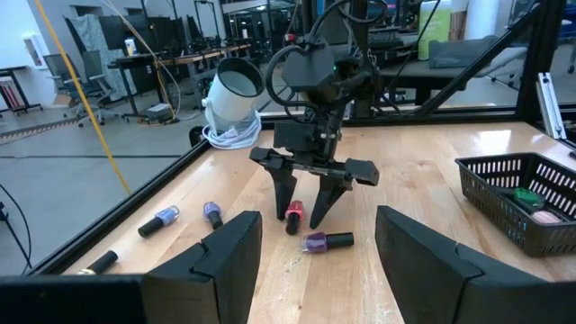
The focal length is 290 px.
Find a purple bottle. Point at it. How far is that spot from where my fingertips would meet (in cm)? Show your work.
Where the fingertips would meet: pixel (317, 216), depth: about 11.0 cm
Purple bottle: pixel (319, 242), depth: about 34.2 cm
Forward = object depth - fingertip depth = 34.2 - 11.0 = 23.2 cm
Right of the fingertips: about 2.3 cm
Down from the fingertips: about 7.2 cm
Straight-line distance = sqrt(forward^2 + right^2 + down^2) = sqrt(23.2^2 + 2.3^2 + 7.2^2) = 24.4 cm
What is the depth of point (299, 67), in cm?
33.7
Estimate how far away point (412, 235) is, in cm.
7.9
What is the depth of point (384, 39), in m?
1.12
